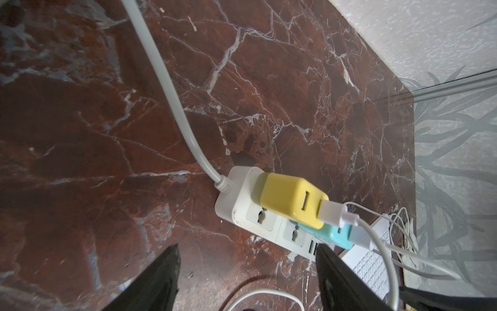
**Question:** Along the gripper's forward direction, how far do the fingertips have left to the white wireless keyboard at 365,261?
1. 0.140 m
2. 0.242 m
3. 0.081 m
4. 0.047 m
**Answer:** 1.

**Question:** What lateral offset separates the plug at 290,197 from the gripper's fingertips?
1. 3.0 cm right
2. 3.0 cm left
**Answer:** 1.

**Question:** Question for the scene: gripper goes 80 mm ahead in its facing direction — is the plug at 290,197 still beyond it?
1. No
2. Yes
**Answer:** 1.

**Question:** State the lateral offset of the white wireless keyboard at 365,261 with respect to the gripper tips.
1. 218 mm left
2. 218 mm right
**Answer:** 2.

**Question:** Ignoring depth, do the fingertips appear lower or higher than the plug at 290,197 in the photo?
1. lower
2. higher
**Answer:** 1.

